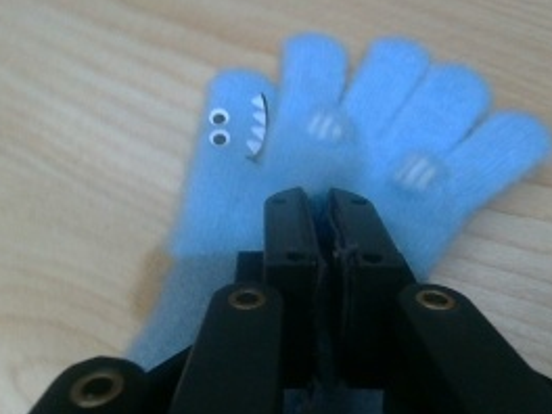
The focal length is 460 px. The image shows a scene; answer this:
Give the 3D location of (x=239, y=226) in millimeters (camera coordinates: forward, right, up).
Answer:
(99, -8, -4)

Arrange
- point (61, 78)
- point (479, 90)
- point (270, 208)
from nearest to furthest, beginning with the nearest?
1. point (270, 208)
2. point (479, 90)
3. point (61, 78)

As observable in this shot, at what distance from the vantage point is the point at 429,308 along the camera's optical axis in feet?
0.225

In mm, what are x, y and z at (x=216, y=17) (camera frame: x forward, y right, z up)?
(155, -20, 65)

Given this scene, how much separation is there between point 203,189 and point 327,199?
0.097 ft

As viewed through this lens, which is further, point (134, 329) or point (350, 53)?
point (350, 53)

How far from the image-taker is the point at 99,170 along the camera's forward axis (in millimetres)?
127

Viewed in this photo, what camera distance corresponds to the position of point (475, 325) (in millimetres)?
64

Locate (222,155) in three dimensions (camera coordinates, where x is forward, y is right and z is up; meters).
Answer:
(0.111, -0.013, 0.012)

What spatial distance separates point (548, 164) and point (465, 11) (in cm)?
6.4

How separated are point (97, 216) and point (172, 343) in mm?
48

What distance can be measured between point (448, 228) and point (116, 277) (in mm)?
80

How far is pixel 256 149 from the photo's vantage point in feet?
0.366

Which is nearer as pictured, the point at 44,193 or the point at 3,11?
the point at 44,193

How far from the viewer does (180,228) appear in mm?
107

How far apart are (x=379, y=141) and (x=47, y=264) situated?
3.51 inches

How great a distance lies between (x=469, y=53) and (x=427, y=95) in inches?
1.77

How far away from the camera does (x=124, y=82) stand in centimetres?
14.1

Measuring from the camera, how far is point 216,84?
0.139 meters

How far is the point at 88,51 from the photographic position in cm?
14.7

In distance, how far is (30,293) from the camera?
0.110 metres

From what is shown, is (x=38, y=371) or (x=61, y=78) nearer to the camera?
(x=38, y=371)

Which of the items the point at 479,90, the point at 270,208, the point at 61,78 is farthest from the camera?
the point at 61,78
